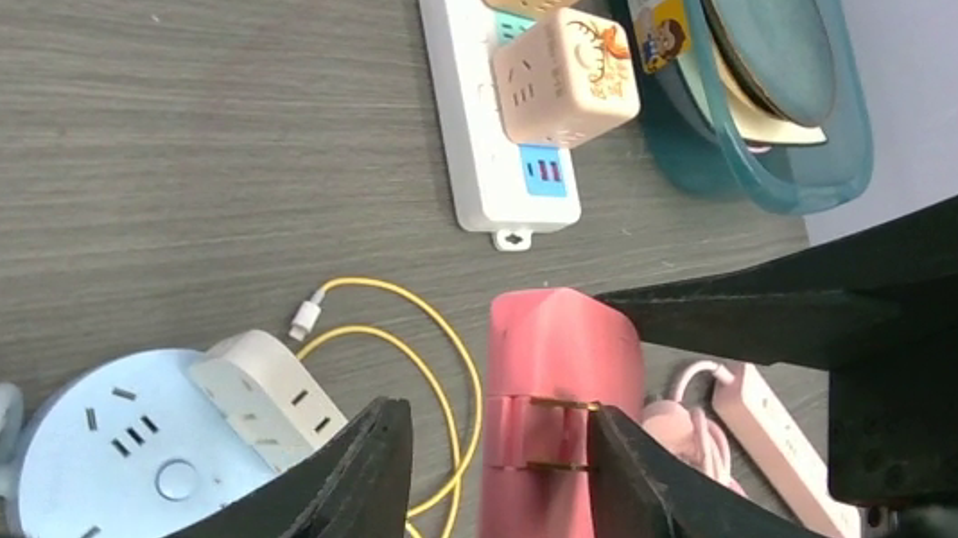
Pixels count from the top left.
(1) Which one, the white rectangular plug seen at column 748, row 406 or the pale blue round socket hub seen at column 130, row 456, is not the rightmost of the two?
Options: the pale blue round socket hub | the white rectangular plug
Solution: the pale blue round socket hub
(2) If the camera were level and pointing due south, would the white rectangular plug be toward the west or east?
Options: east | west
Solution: west
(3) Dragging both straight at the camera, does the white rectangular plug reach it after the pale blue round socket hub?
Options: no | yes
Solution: yes
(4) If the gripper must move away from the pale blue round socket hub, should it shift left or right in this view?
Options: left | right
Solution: right
